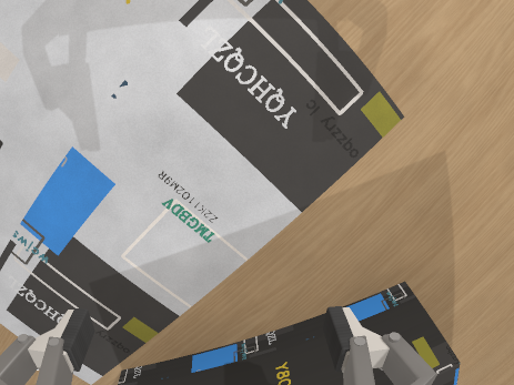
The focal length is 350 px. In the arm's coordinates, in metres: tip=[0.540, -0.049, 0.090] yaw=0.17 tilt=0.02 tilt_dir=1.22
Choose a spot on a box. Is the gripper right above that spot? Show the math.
Box: pixel (309, 380)
Spot straight below the gripper: (209, 252)
Offset right in the image ≈ 0.054 m
Offset up in the image ≈ -0.059 m
Image right, in the arm's axes = (cos(yaw), sin(yaw)) = (cos(0.17), sin(0.17)) = (0.986, 0.169)
Image up, in the arm's axes = (-sin(yaw), cos(yaw)) = (-0.169, 0.986)
Move = offset right × image right + offset up × image up = 0.054 × (0.986, 0.169) + (-0.059) × (-0.169, 0.986) = (0.063, -0.049) m
New position = tip + move = (0.540, -0.049) + (0.063, -0.049) = (0.603, -0.098) m
Length of the move = √(0.063² + (-0.049)²) = 0.080 m
Lined up (within 0.02 m)? 0.080 ≥ 0.02, so no
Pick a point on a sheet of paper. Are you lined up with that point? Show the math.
Sheet of paper: pixel (131, 132)
Spot straight below the gripper: (209, 252)
Offset right in the image ≈ -0.037 m
Offset up in the image ≈ 0.070 m
Image right, in the arm's axes = (cos(yaw), sin(yaw)) = (cos(0.17), sin(0.17)) = (0.986, 0.169)
Image up, in the arm's axes = (-sin(yaw), cos(yaw)) = (-0.169, 0.986)
Move = offset right × image right + offset up × image up = -0.037 × (0.986, 0.169) + 0.070 × (-0.169, 0.986) = (-0.048, 0.063) m
New position = tip + move = (0.540, -0.049) + (-0.048, 0.063) = (0.492, 0.014) m
Length of the move = √((-0.048)² + 0.063²) = 0.079 m
Lined up (within 0.02 m)? 0.079 ≥ 0.02, so no
